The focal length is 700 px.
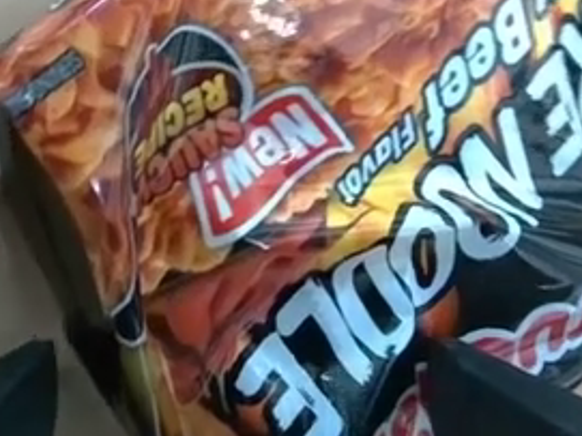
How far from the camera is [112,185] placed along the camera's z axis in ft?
0.269

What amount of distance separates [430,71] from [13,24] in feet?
0.193

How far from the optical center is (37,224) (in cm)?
8.9

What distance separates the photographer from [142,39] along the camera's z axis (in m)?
0.085

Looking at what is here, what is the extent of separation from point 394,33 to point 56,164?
5.0 centimetres

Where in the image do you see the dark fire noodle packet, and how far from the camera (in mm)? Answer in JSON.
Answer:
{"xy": [389, 265], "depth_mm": 95}

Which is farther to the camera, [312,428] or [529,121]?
[529,121]

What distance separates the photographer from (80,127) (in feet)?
0.266

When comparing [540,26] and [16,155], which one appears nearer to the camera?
[16,155]

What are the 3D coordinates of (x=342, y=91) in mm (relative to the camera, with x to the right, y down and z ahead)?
(6, -17, 96)

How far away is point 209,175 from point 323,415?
0.034 m

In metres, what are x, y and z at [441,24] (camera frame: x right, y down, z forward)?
(0.021, -0.027, 0.104)

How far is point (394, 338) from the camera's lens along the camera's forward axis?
0.312 feet

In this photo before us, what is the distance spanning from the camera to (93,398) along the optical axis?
10.2 cm

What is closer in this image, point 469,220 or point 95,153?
point 95,153

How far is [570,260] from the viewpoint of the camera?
0.353ft

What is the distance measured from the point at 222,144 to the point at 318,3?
24mm

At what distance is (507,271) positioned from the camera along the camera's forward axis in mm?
103
